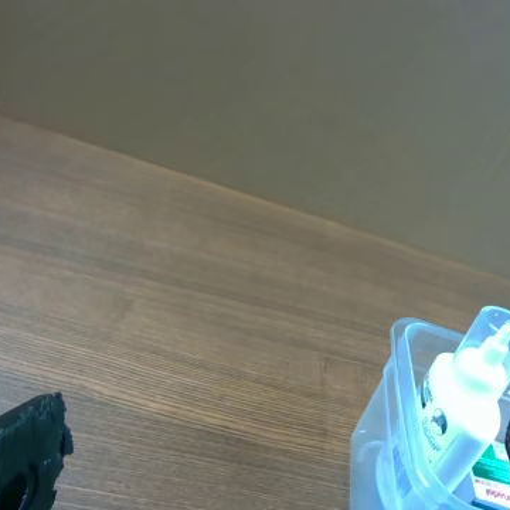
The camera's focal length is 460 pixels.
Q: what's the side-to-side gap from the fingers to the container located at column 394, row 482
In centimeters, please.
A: right 4.8
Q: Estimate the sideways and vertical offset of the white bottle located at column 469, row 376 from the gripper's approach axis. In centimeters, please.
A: right 8.9, down 8.1
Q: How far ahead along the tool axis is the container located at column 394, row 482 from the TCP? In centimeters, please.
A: 7.2
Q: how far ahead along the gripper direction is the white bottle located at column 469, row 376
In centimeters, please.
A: 10.7
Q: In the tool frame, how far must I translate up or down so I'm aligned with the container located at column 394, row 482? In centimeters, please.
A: down 11.3
